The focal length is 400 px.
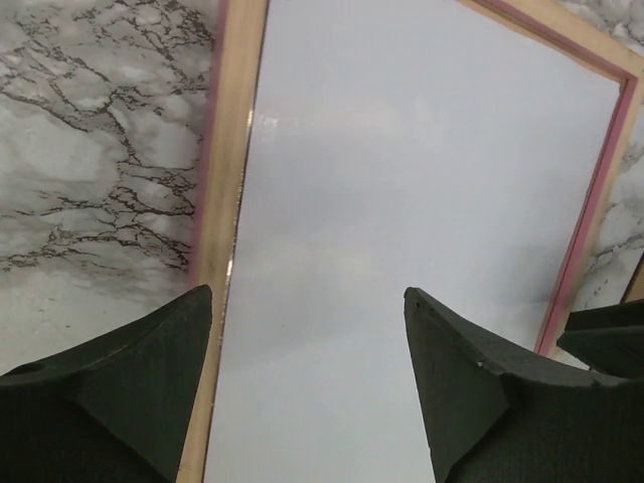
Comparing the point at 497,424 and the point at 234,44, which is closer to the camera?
the point at 497,424

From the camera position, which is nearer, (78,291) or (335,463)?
(78,291)

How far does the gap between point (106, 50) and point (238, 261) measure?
0.371 feet

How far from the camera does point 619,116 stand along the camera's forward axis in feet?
1.130

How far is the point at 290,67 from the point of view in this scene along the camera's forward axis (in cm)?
20.0

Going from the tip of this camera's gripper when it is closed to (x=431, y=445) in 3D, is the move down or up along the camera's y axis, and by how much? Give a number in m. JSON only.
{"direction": "down", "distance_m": 0.039}

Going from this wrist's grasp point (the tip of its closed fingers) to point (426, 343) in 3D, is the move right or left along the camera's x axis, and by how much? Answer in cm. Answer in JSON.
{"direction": "right", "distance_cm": 3.7}

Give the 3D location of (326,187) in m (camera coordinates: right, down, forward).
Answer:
(0.001, -0.034, 0.228)

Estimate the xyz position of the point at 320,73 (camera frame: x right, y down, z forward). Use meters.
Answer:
(-0.003, -0.091, 0.208)

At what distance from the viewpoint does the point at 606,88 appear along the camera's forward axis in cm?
32.6

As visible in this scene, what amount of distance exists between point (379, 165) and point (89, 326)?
0.589ft

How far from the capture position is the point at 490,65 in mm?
260

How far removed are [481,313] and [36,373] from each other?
1.045 feet

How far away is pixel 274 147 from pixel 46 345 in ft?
0.475

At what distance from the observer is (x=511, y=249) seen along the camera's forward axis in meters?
0.325

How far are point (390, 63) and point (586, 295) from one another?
333 mm

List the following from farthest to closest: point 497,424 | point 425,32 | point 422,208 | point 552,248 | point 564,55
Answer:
point 552,248, point 564,55, point 422,208, point 425,32, point 497,424

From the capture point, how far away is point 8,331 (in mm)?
173

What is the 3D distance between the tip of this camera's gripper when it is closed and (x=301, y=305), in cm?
9.5

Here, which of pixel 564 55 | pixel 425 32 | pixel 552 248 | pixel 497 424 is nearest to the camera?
pixel 497 424

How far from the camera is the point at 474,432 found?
8.1cm

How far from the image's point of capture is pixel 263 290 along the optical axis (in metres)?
0.227

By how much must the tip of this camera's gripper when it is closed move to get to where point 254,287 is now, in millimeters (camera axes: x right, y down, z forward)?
(-34, 4, 75)

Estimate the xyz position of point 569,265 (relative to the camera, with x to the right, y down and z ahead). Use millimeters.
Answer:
(231, 18, 371)

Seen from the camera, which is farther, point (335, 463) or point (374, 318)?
point (335, 463)

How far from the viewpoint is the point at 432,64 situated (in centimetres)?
23.9

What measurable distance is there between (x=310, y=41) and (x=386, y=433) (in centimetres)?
28.4
